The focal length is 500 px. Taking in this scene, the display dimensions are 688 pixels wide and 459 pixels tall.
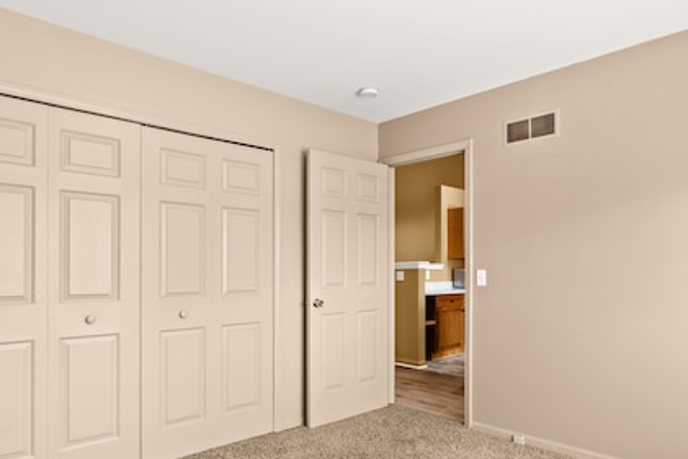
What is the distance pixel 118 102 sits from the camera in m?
3.10

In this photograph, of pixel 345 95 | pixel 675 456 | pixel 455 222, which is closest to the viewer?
pixel 675 456

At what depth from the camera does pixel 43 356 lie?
271cm

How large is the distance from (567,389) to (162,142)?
3012 millimetres

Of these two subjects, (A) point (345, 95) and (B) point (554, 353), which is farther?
(A) point (345, 95)

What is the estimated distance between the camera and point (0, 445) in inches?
101

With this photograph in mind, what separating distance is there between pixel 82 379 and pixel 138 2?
2016 mm

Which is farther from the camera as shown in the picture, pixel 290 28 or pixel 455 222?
pixel 455 222

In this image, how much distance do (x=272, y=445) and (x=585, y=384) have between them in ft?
6.88

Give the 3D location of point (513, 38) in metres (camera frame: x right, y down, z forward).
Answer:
(0.98, -1.09, 2.90)

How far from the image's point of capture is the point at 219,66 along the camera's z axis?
3400 mm

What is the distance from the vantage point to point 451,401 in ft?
14.3

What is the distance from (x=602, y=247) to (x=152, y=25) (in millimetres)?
2875

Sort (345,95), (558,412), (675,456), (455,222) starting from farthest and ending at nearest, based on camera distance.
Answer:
(455,222)
(345,95)
(558,412)
(675,456)

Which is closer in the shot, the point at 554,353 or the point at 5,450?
the point at 5,450

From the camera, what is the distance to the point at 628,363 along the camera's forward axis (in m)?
2.79

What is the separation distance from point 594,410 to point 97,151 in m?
3.34

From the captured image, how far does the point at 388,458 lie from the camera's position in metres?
3.03

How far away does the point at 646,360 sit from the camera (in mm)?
2721

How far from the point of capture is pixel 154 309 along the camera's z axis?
3127 millimetres

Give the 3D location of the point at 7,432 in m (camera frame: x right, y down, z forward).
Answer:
(-1.70, 1.04, 2.58)

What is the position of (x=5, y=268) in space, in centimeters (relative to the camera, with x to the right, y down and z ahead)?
(-170, 21, 265)

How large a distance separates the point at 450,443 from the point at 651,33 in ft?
9.16
